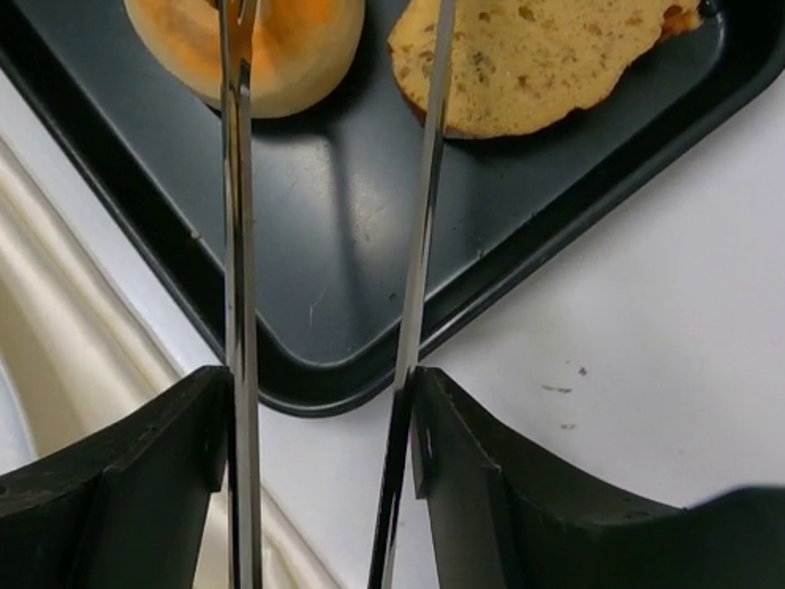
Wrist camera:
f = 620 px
**From the camera's perspective, if the gripper moves sideways to knock the bread located at column 559, row 3 aside, is the gripper side farthest from the bread located at column 559, row 3 its right or left?
a. right
b. left**
b. left

**Hit the bread located at column 559, row 3 from its right side, as seen in the image: would it move toward the picture's middle?
a. no
b. yes**
b. yes

